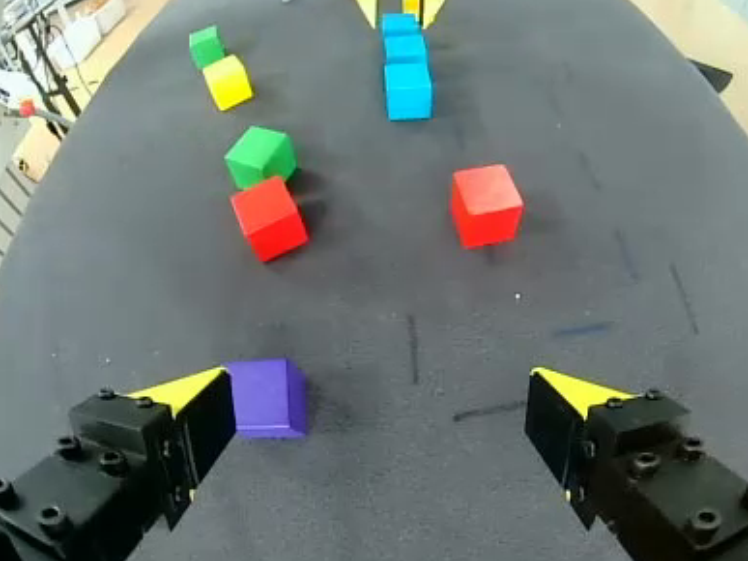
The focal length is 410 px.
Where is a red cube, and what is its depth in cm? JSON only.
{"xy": [488, 207], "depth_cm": 19.9}
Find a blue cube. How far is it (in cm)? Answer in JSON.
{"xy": [406, 80], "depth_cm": 26.6}
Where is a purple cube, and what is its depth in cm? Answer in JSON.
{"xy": [269, 385], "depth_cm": 15.1}
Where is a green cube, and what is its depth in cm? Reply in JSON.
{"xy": [259, 157], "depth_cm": 22.8}
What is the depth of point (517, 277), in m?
0.210
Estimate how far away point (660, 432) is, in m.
0.062
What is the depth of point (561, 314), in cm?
19.6
